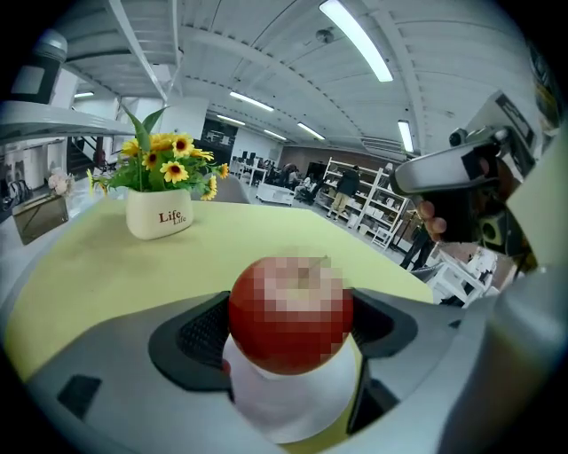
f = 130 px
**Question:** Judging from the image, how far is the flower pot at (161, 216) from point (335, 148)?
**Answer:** 5.840 m

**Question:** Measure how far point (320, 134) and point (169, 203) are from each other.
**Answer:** 5.689 m

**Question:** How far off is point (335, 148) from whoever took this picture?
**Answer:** 4.675 m

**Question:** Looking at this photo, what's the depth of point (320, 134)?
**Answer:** 4.429 m

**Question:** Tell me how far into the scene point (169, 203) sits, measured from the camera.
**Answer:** 0.167 m

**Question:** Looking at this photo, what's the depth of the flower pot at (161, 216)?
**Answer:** 0.161 m

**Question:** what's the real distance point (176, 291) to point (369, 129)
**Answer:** 4.582 m

